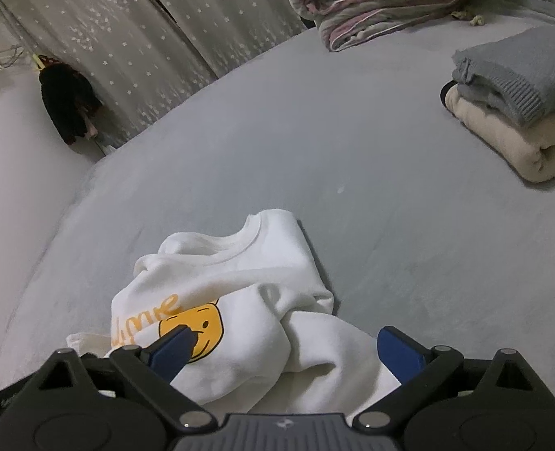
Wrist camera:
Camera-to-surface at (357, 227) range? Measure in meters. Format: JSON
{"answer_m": 0.273}
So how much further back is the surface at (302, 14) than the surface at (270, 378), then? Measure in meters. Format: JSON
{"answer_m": 0.564}
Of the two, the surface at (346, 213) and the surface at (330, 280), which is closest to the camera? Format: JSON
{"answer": "surface at (330, 280)"}
